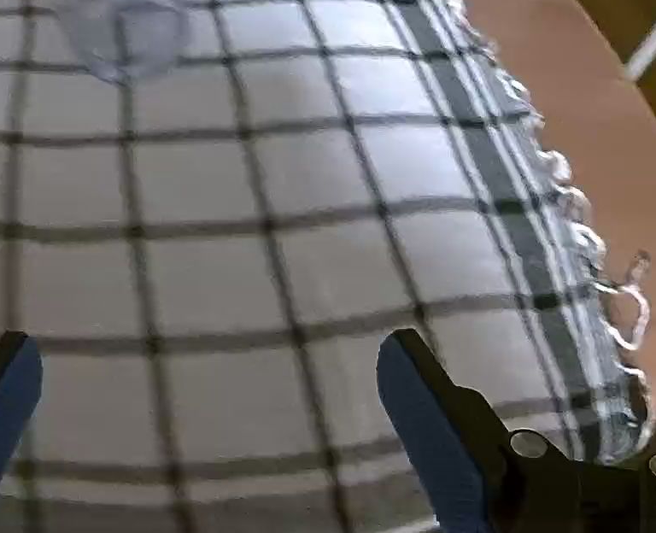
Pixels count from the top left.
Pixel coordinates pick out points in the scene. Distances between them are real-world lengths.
- So how far is the spot at pixel (210, 234) from the spot at pixel (503, 413)?
- 0.157 m
- between the spot at pixel (604, 52) and the spot at pixel (159, 202) which is further from camera
- the spot at pixel (604, 52)
- Using depth, how far is the spot at pixel (159, 202) from the spot at pixel (604, 52)?
- 0.393 m
- i need the depth for the spot at pixel (120, 52)
- 0.233 m
- Compute the norm of the vector from the spot at pixel (120, 52) to the spot at pixel (489, 248).
- 0.212 m
- How far from the camera would you say the spot at pixel (503, 413) is?
- 0.227 m
